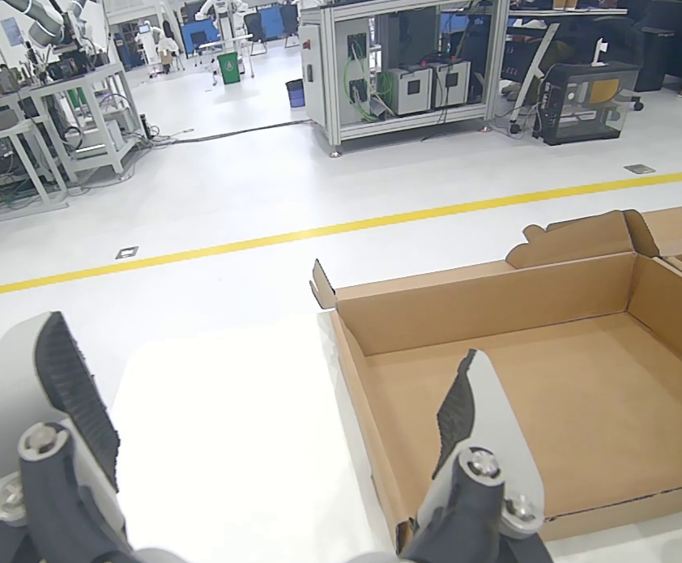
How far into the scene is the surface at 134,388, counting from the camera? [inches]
15.4 inches
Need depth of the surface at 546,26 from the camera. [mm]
2892 millimeters
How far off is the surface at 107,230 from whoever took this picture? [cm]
242.2 centimeters
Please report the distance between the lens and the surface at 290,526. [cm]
27.6 centimeters
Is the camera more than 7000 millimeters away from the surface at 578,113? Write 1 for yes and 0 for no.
0
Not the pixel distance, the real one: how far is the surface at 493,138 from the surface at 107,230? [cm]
274.9 centimeters
